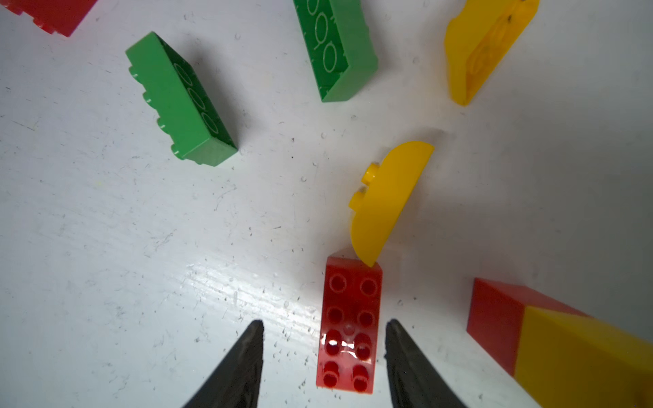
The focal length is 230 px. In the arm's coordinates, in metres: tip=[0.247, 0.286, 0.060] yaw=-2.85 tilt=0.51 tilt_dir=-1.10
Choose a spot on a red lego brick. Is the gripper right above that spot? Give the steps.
Red lego brick: at (352, 281)
Where the gripper would land: (330, 309)
Gap right in the image ≈ 0.010 m
Gap up in the image ≈ 0.014 m
Image right, in the arm's axes = (cos(yaw), sin(yaw)) = (cos(-2.85), sin(-2.85)) = (-0.958, -0.287)
Image up, in the arm's axes = (-sin(yaw), cos(yaw)) = (0.287, -0.958)
Move = gap right × image right + gap up × image up = 0.010 × (-0.958, -0.287) + 0.014 × (0.287, -0.958) = (-0.006, -0.016) m
New position = tip + move = (0.247, 0.286) + (-0.006, -0.016) = (0.241, 0.270) m
Distance to move = √((-0.006)² + (-0.016)²) = 0.017 m
Lined up (within 0.02 m)? 0.017 < 0.02, so yes
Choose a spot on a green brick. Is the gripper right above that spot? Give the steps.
Green brick: at (332, 21)
Where the gripper would land: (330, 309)
Gap right in the image ≈ 0.000 m
Gap up in the image ≈ 0.138 m
Image right, in the arm's axes = (cos(yaw), sin(yaw)) = (cos(-2.85), sin(-2.85)) = (-0.958, -0.287)
Image up, in the arm's axes = (-sin(yaw), cos(yaw)) = (0.287, -0.958)
Move = gap right × image right + gap up × image up = 0.000 × (-0.958, -0.287) + 0.138 × (0.287, -0.958) = (0.040, -0.132) m
New position = tip + move = (0.247, 0.286) + (0.040, -0.132) = (0.287, 0.154) m
Distance to move = √(0.040² + (-0.132)²) = 0.138 m
Lined up (within 0.02 m)? 0.138 ≥ 0.02, so no
